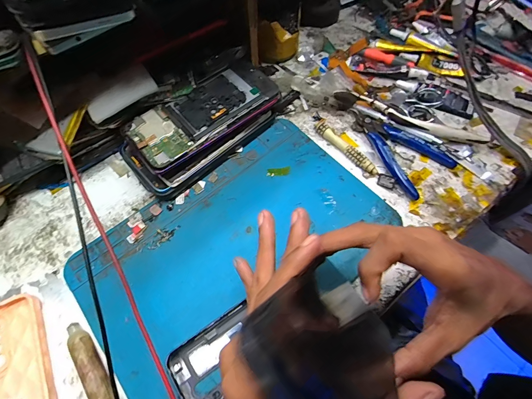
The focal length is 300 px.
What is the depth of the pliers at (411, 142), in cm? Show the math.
Edge pixels: (355, 122), (419, 196)
Real size across the line of sight ~ 11.4 cm
Apparent size = sqrt((419 - 355)**2 + (196 - 122)**2) = 98 px
Distance from the camera = focal length * real size / apparent size = 300 * 11.4 / 98 = 34.9 cm
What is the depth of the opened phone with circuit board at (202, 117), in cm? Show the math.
Edge pixels: (138, 151), (271, 79)
Real size across the line of sight ~ 16.0 cm
Apparent size = sqrt((271 - 138)**2 + (151 - 79)**2) = 151 px
Distance from the camera = focal length * real size / apparent size = 300 * 16.0 / 151 = 31.8 cm
